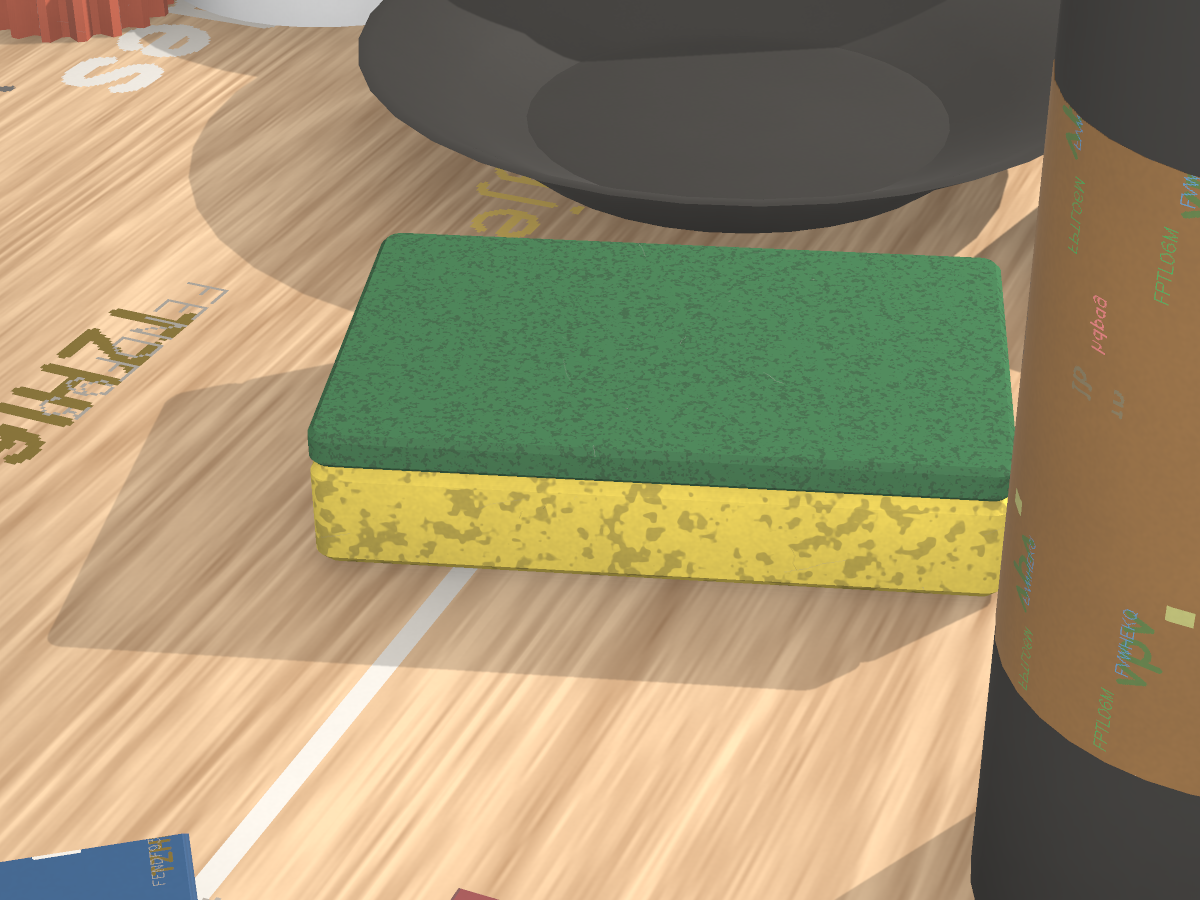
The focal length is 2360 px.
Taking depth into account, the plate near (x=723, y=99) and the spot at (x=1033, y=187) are 74 mm apart.
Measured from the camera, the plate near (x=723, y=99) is 525 mm away.
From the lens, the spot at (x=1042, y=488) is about 270 mm away.
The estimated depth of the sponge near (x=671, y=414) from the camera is 371 mm.
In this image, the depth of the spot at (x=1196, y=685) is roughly 262 mm.
